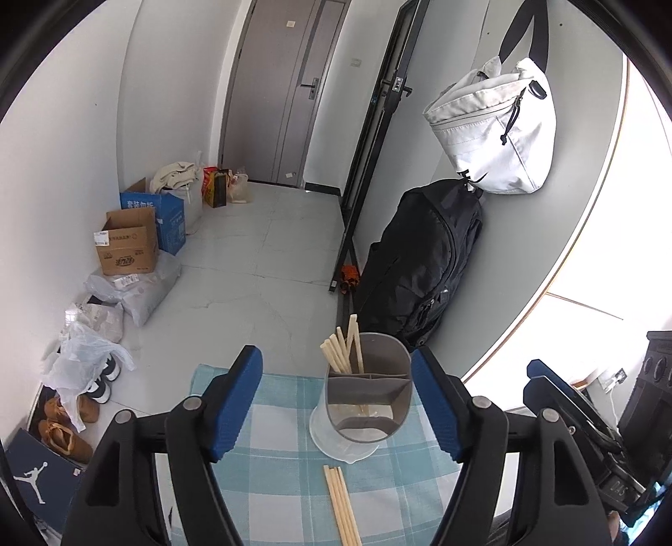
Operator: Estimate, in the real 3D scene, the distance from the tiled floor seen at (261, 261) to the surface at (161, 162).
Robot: The actual distance between the tiled floor seen at (261, 261) and the surface at (161, 162) is close to 38 inches.
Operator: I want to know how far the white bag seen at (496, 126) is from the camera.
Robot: Seen from the camera, the white bag seen at (496, 126) lies at a depth of 11 inches.
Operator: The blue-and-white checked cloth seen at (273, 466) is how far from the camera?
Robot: As far as I can tell, the blue-and-white checked cloth seen at (273, 466) is 12 inches from the camera.
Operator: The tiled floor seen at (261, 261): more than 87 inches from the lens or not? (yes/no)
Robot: No
